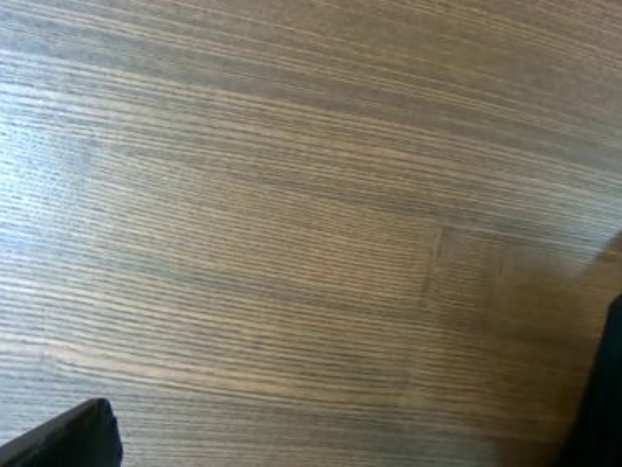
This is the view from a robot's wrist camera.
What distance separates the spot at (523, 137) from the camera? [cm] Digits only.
26.9
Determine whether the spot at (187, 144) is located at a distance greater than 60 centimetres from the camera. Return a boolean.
False
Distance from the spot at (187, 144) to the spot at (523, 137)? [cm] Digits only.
16.7
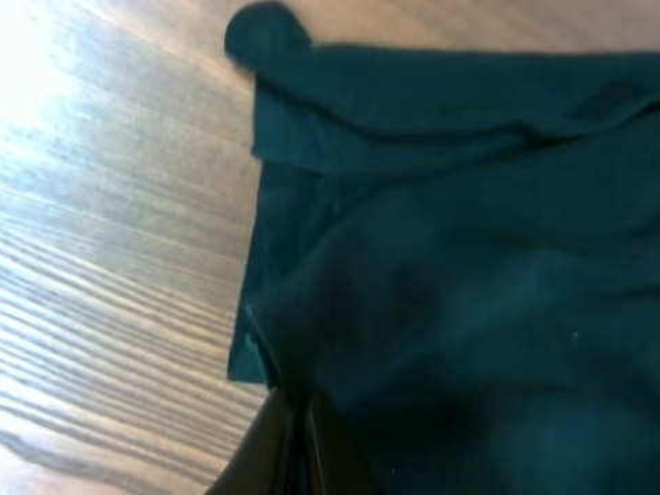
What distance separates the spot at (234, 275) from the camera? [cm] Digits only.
27.2
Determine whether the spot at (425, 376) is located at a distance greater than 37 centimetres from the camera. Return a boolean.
False
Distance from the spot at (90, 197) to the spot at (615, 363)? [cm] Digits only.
37.7
